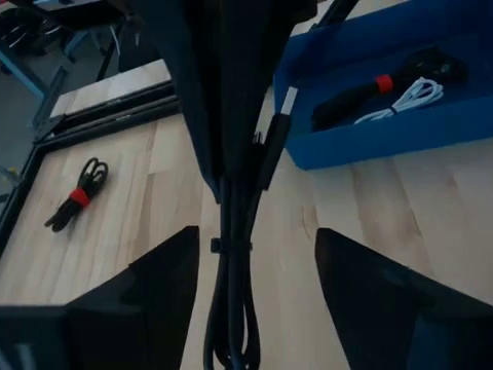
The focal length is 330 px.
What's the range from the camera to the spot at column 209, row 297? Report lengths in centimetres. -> Close to 34.9 cm.
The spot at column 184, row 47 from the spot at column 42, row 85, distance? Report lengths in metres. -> It's about 3.145 m.
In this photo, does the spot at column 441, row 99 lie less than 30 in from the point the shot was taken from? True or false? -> True
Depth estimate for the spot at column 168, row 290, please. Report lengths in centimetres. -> Roughly 6.9 cm from the viewpoint.
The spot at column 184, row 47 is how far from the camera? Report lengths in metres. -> It's 0.118 m away.
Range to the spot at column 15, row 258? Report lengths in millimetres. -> 480 mm.
